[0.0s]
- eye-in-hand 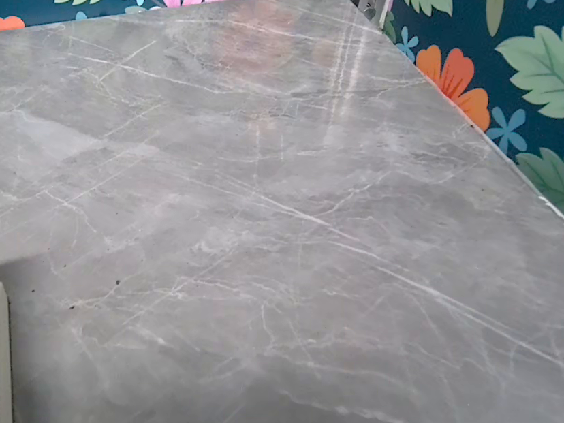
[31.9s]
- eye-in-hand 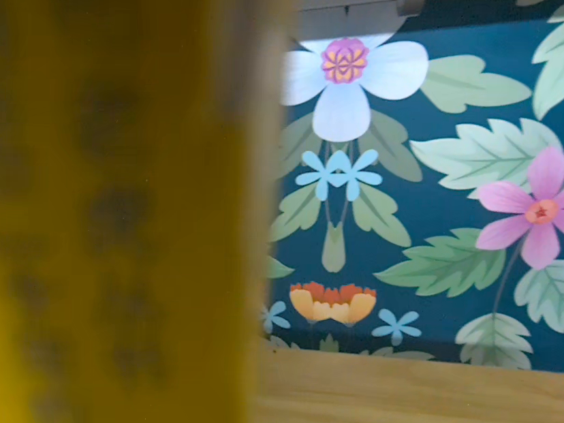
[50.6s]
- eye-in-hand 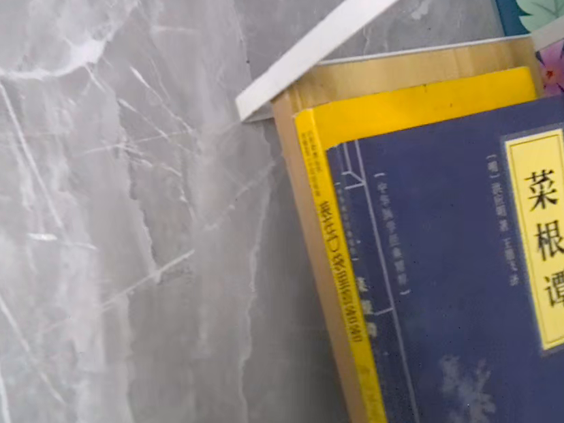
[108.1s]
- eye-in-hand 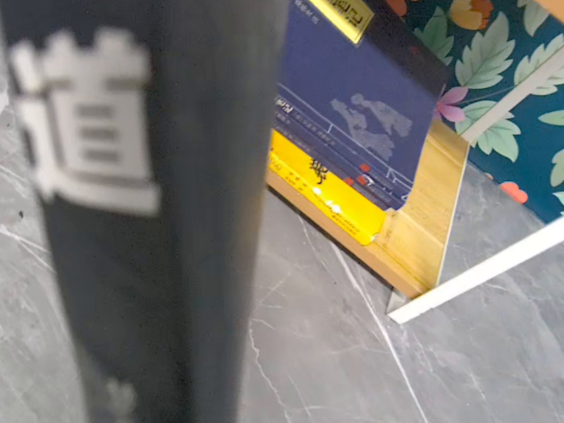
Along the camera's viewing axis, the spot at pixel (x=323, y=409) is 31.2 centimeters out.
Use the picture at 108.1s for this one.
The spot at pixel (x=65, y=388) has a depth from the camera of 22.6 centimeters.
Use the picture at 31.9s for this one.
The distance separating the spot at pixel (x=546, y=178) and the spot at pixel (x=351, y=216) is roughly 10.9 centimeters.
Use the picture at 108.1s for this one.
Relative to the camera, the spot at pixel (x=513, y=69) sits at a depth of 53.6 centimeters.
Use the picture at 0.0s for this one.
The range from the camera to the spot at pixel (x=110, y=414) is 16.5 centimeters.
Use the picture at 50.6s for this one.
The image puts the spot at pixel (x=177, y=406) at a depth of 20.2 centimeters.
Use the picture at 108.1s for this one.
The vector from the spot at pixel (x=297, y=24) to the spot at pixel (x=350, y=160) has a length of 10.1 centimeters.
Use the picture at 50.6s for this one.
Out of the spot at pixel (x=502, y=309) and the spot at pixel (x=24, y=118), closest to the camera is the spot at pixel (x=24, y=118).
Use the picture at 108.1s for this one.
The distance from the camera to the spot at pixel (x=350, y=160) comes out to 33.6 centimeters.
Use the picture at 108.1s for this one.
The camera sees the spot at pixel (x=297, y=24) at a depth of 35.1 centimeters.
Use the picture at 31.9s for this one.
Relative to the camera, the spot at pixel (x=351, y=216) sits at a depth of 34.1 centimeters.
